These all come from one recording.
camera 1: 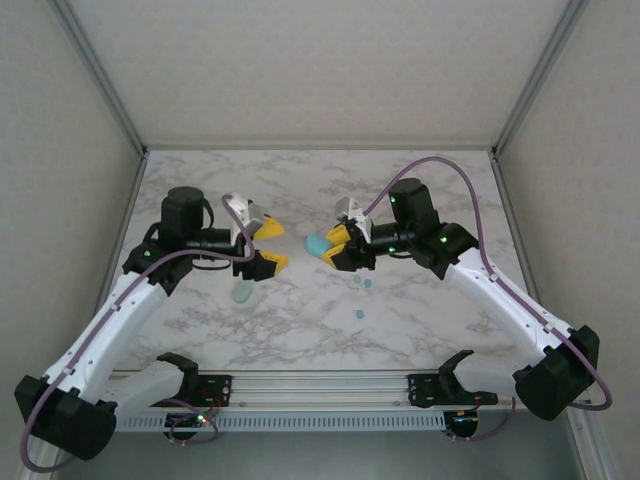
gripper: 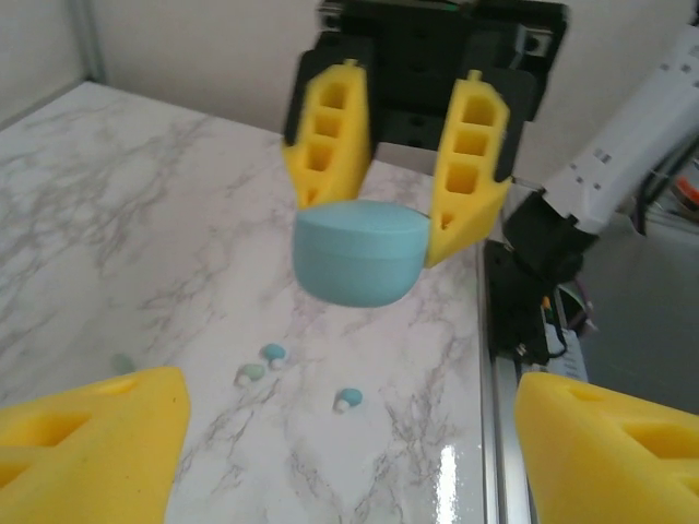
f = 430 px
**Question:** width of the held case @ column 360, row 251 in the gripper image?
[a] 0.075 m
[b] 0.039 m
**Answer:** b

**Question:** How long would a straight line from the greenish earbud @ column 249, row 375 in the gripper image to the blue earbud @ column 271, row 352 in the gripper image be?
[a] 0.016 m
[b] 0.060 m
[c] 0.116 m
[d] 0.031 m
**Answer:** d

